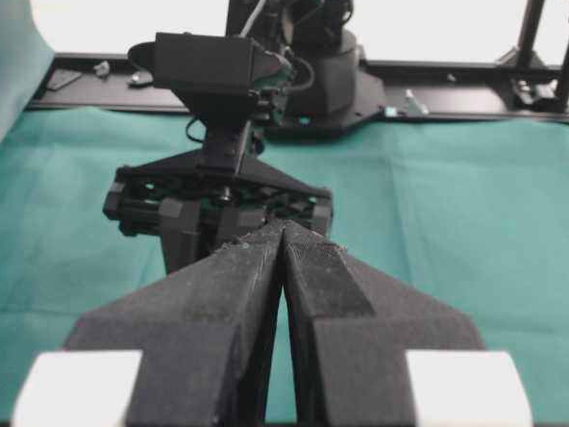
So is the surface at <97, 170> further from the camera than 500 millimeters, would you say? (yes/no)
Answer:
Yes.
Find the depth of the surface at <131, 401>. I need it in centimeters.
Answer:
5.0 centimeters.
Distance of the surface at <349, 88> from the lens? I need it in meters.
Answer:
Around 0.717 meters.
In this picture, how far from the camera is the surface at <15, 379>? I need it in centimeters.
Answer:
The depth is 43.8 centimeters.
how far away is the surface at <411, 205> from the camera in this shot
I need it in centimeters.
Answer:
Around 59.8 centimeters.
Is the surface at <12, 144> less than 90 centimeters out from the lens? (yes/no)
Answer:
Yes.
